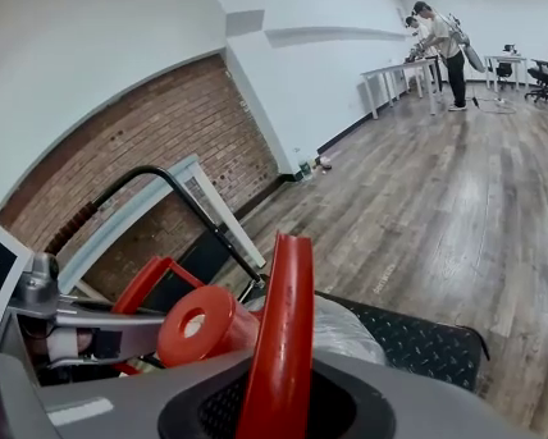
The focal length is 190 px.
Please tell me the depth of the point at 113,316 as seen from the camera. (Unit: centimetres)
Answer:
10.2 centimetres
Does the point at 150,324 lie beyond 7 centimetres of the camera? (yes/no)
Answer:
Yes
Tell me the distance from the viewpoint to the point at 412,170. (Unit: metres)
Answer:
1.247 metres
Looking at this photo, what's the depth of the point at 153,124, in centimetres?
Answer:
127.4 centimetres
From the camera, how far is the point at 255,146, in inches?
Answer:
71.2 inches
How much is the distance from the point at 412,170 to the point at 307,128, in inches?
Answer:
50.2 inches
